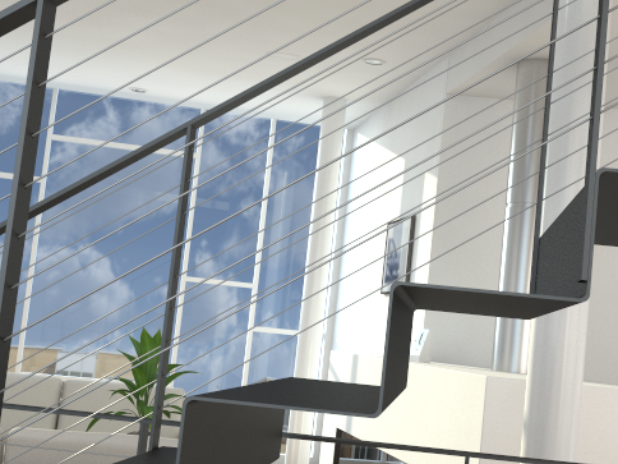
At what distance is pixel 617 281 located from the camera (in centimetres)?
554

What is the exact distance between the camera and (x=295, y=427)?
6.92 metres

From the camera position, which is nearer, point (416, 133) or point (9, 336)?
point (9, 336)

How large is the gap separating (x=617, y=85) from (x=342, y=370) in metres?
2.03

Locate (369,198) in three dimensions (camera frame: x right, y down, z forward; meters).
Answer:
(0.39, -0.21, 7.30)

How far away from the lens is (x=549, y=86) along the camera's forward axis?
2284 millimetres

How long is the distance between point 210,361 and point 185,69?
7.11 feet

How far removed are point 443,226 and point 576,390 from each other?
277cm

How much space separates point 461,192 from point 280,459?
9.77 feet

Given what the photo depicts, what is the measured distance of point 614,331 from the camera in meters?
5.52

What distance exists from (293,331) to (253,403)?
259 inches

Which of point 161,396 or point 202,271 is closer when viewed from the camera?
point 161,396

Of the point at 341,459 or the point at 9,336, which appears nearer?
the point at 9,336

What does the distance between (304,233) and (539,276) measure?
5.94 metres

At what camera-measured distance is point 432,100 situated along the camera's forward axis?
5989mm

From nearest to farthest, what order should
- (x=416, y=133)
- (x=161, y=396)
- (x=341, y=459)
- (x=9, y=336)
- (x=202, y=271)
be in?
1. (x=9, y=336)
2. (x=161, y=396)
3. (x=341, y=459)
4. (x=416, y=133)
5. (x=202, y=271)

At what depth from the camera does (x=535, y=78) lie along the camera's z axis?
483 centimetres

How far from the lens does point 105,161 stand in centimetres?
789

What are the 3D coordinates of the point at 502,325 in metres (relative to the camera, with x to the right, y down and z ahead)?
(0.82, 0.40, 4.77)

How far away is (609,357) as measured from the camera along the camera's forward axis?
551 centimetres

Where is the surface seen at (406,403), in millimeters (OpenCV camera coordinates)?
(396, 691, 4572)

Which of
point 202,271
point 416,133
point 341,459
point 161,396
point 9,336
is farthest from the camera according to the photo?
point 202,271

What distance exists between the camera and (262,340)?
7.97m
